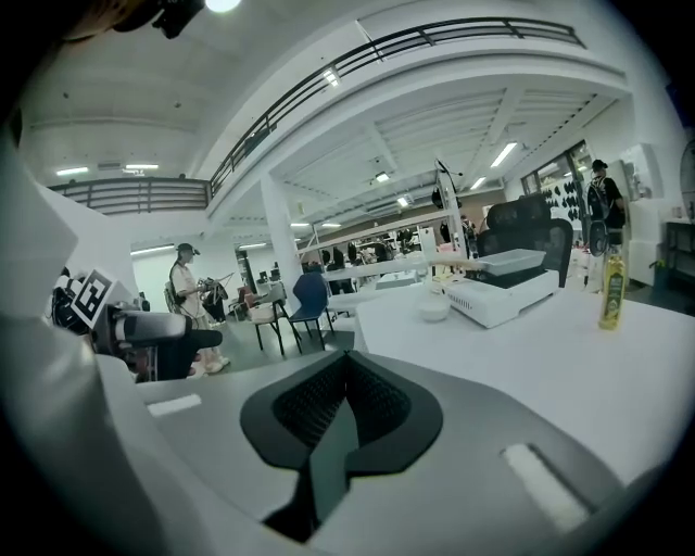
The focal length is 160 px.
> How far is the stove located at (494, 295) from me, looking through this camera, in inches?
12.8
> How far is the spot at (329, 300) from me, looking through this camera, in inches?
97.9
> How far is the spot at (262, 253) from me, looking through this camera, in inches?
188.4
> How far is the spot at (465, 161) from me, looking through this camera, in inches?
116.8
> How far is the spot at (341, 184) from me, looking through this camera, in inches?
139.6
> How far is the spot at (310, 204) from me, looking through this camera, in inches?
154.3
